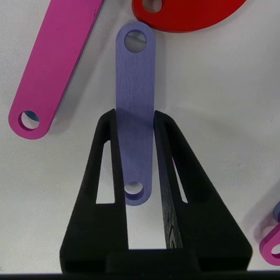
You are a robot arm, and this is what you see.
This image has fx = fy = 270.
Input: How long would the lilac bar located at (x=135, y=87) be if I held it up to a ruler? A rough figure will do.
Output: Roughly 8 cm
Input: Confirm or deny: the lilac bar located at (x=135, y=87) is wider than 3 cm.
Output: No
